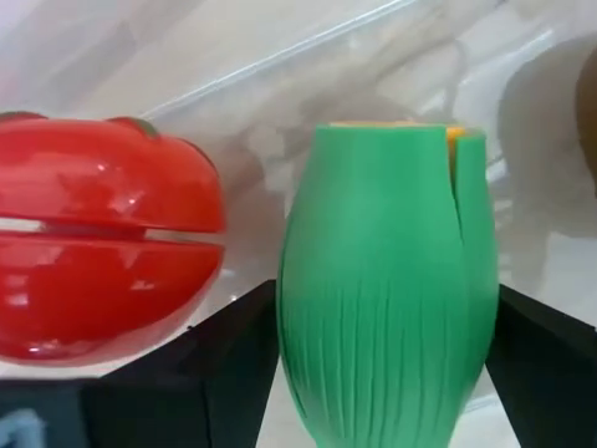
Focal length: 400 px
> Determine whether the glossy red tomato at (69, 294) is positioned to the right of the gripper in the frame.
No.
